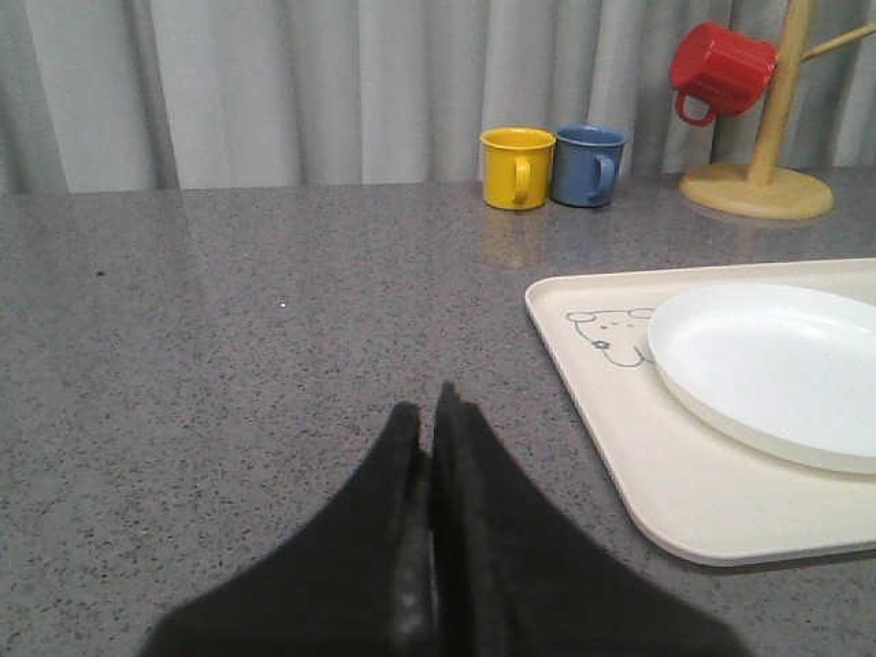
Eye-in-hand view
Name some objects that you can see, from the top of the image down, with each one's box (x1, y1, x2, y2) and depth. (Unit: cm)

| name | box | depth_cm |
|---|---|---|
| wooden mug holder | [679, 0, 876, 219] | 71.5 |
| red mug | [669, 22, 776, 126] | 63.5 |
| blue mug | [550, 125, 627, 207] | 67.4 |
| yellow mug | [480, 127, 556, 209] | 66.3 |
| beige tray | [526, 259, 876, 565] | 33.7 |
| white oval plate | [649, 283, 876, 474] | 43.6 |

